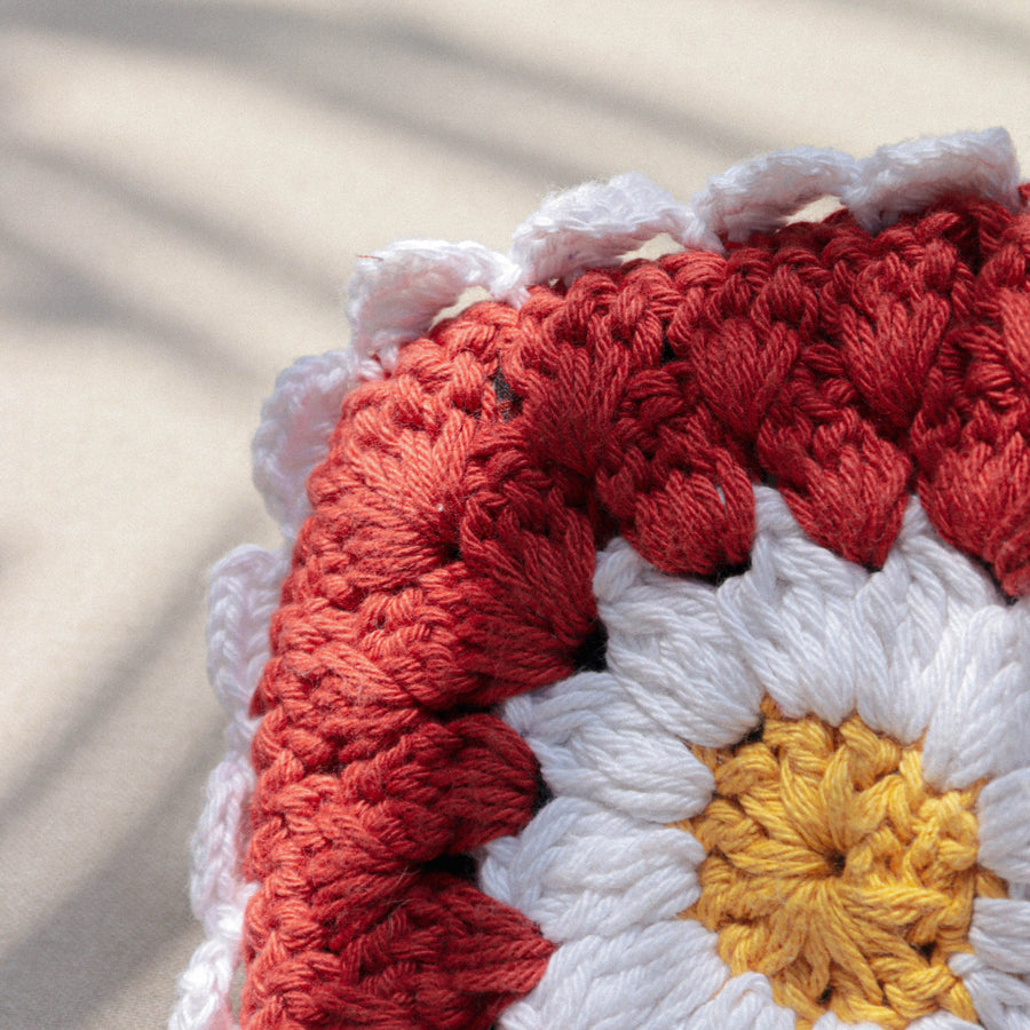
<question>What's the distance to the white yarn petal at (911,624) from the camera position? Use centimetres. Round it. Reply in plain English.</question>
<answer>The white yarn petal at (911,624) sits 13 cm from the camera.</answer>
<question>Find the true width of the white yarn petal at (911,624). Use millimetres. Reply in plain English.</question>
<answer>A gripper closing on the white yarn petal at (911,624) needs an opening of about 8 mm.</answer>
